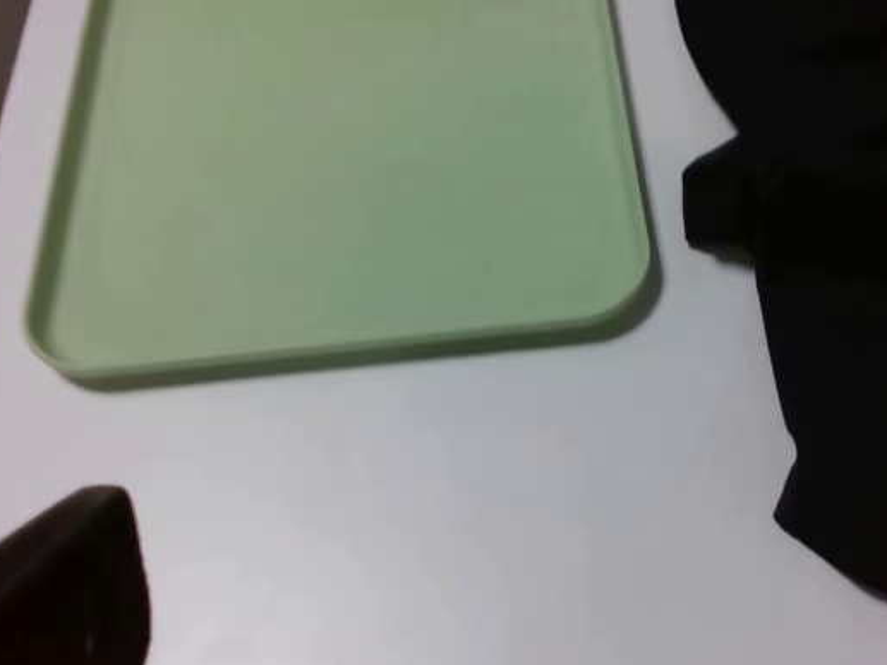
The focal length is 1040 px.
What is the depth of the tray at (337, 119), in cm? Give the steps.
True size ≈ 27.3 cm
Edges: (66, 132), (632, 132)
Size in the image = 632 - 66 = 566 px
Depth = focal length * true size / size in the image = 1040 * 27.3 / 566 = 50.2 cm
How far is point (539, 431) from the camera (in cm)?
41.7
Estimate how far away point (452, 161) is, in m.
0.490
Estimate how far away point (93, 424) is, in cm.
43.2
